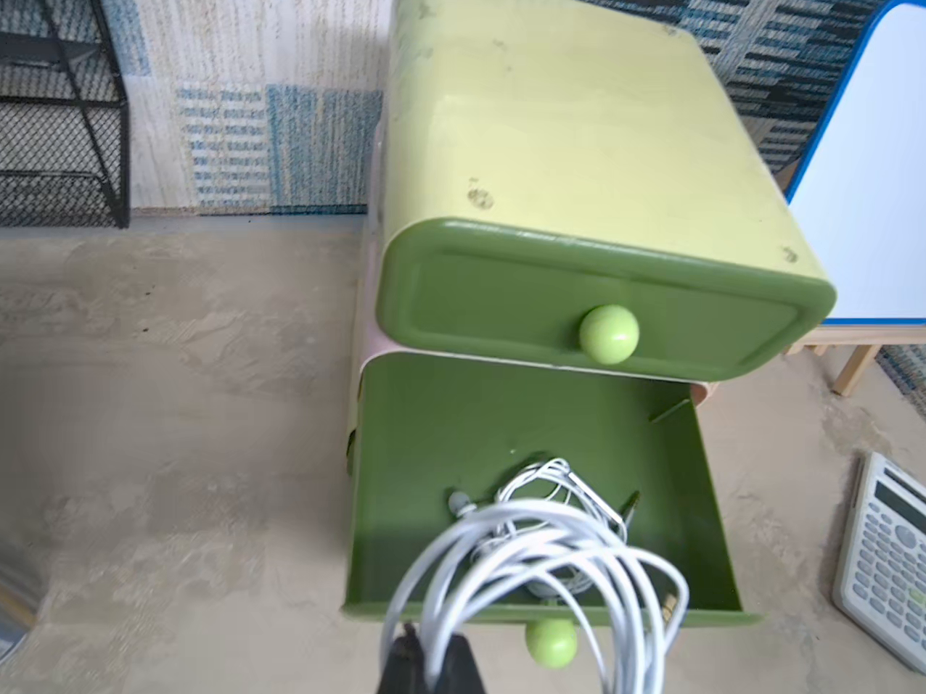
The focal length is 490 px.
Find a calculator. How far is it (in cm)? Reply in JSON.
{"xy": [895, 558], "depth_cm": 40.0}
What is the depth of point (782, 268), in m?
0.185
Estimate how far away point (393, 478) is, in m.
0.263
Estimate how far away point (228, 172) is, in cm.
45.2
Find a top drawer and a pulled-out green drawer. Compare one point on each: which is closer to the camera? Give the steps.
Top drawer: pixel (580, 186), depth ≈ 17.9 cm
Pulled-out green drawer: pixel (459, 419), depth ≈ 28.9 cm
Compare the depths: 17.9 < 28.9
Closer: top drawer
